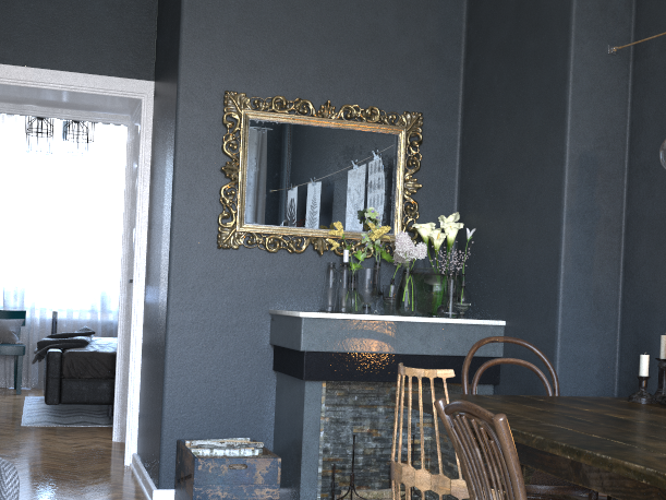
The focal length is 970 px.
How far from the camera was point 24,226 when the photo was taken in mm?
9896

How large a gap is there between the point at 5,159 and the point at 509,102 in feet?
22.1

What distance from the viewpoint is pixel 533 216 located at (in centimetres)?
433

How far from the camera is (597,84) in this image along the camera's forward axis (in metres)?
4.15

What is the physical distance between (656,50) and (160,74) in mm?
2726

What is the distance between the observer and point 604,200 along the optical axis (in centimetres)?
414

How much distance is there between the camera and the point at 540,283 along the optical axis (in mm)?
4225

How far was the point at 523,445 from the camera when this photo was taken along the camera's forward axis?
283cm

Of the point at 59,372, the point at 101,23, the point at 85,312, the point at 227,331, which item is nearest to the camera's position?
the point at 227,331

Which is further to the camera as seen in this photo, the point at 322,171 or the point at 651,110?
the point at 322,171

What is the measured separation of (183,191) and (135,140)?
2111 mm

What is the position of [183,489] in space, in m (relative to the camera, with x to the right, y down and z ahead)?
(-0.68, 1.09, 4.35)

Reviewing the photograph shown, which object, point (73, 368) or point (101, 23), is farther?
point (73, 368)

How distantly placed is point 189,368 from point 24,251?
576 centimetres

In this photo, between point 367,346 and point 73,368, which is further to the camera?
point 73,368

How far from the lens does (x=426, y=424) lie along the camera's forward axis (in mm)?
4993

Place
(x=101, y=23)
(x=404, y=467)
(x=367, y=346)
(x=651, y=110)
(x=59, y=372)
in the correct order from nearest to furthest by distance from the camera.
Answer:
(x=404, y=467) → (x=651, y=110) → (x=367, y=346) → (x=101, y=23) → (x=59, y=372)

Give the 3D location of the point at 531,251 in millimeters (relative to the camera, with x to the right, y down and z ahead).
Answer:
(889, 8, 4323)

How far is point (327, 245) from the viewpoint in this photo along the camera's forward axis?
192 inches

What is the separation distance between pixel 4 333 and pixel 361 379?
6169 mm

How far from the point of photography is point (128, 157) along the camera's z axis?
670 centimetres

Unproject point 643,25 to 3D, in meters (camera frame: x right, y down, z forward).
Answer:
(1.32, -0.95, 4.14)

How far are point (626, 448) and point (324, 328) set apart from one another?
2264mm
